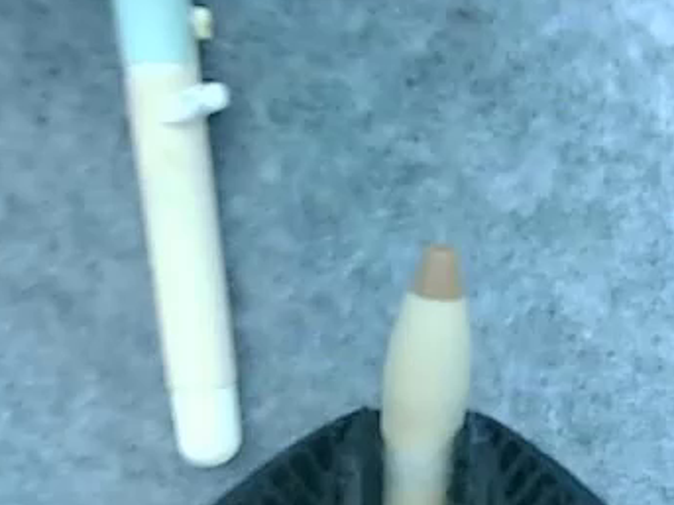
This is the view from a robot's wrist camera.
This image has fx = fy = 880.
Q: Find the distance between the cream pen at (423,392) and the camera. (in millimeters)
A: Roughly 120 mm from the viewpoint.
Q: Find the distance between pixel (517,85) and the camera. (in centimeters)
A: Its depth is about 14.7 cm.
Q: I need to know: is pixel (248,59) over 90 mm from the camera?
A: yep
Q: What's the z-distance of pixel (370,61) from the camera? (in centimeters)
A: It's about 15.3 cm away.
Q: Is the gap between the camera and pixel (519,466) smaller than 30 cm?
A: yep
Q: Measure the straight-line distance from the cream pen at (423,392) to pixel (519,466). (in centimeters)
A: I'd say 1.6 cm.
